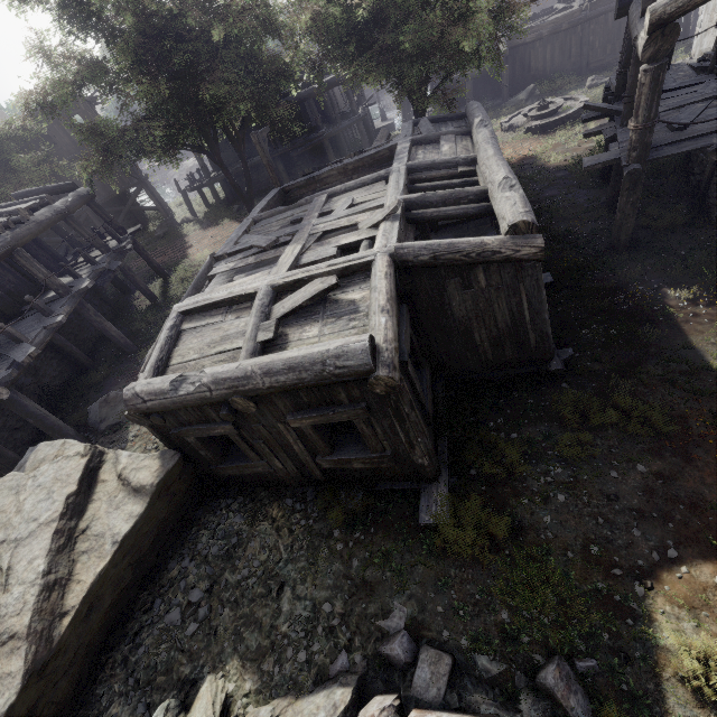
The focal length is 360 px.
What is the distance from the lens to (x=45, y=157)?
21.8 metres

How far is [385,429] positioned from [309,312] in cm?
232

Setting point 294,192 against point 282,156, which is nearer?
point 294,192

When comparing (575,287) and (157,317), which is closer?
(575,287)

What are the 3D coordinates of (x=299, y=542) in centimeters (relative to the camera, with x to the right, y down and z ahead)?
(-102, 320, 623)

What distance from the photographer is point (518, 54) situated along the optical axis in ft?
79.2

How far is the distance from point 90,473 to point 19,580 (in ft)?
5.94

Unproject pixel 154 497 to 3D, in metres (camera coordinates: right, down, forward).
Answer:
(-3.42, 2.33, 6.00)

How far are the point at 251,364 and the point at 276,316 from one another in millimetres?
1331

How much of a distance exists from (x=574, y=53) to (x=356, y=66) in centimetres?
1914

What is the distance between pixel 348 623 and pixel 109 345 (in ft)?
48.3

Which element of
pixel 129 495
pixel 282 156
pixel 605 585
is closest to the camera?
pixel 605 585

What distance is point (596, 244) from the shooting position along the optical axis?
394 inches

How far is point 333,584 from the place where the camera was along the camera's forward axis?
558 cm

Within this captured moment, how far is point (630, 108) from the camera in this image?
902 centimetres

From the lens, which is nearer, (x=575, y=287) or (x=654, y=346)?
(x=654, y=346)

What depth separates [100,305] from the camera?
55.0ft

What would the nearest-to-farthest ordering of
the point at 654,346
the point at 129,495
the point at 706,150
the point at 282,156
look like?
the point at 129,495, the point at 654,346, the point at 706,150, the point at 282,156

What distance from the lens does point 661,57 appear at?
6.80m

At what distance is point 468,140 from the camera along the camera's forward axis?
32.7 feet

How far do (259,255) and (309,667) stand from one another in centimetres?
761

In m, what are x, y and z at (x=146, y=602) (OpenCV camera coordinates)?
(-3.71, 4.26, 6.27)

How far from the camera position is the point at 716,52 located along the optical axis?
9.51 metres
